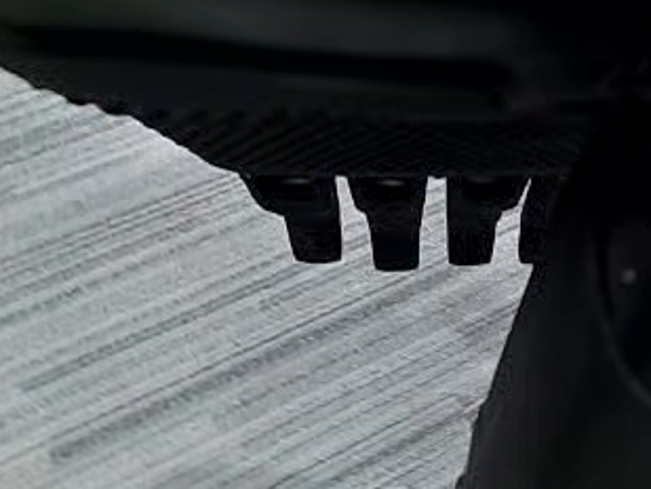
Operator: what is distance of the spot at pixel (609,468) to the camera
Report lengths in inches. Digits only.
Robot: 2.2
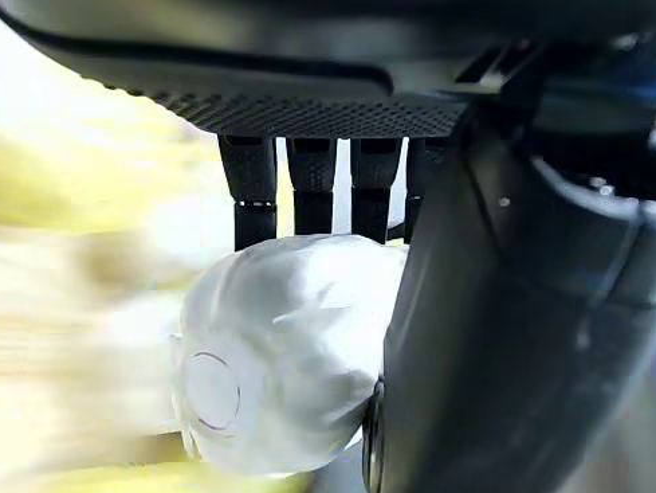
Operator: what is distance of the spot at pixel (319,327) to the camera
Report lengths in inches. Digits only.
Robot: 4.4
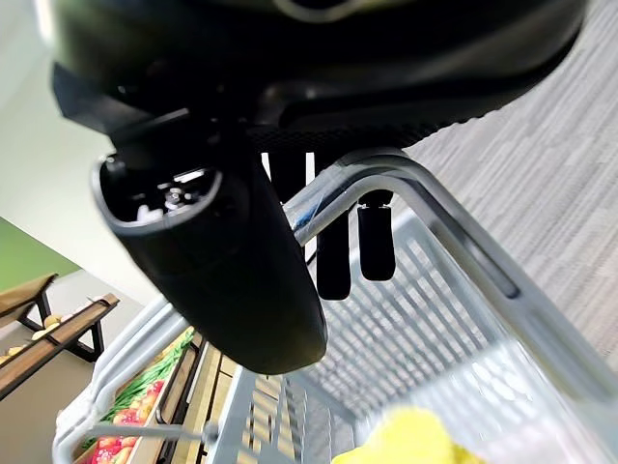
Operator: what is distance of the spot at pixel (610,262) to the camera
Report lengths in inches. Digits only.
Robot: 27.9
